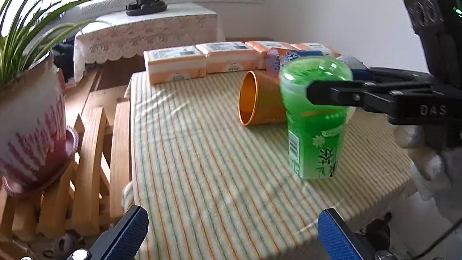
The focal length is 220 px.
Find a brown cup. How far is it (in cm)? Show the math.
Location: (261, 105)
Edges: (258, 71), (263, 123)
Span in the image = √((263 - 258)² + (123 - 71)²) = 52 px
True span ≈ 6.7 cm
Depth = focal length · true span / span in the image = 220 · 6.7 / 52 = 28.3 cm
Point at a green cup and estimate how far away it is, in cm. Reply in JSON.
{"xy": [315, 126], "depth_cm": 18.3}
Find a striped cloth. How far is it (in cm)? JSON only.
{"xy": [233, 218], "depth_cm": 19.8}
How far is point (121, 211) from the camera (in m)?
0.213
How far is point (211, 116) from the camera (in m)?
0.317
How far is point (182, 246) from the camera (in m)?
0.172
